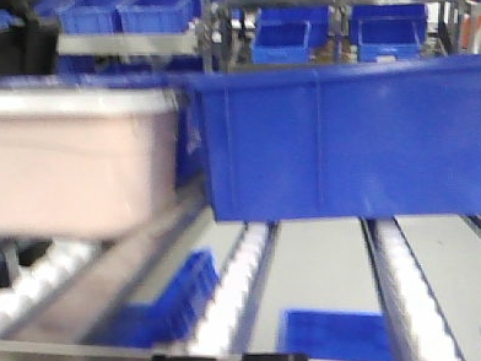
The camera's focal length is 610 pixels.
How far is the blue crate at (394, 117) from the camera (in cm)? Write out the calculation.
True span ≈ 16.2 cm
Opposite edges: (393, 63), (397, 215)
Span in the image = sqrt((397 - 393)^2 + (215 - 63)^2) = 152 px
Distance from the camera = focal length * true span / span in the image = 610 * 16.2 / 152 = 65.0 cm
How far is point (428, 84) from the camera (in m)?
0.62
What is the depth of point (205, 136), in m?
0.66
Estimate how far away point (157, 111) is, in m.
0.61
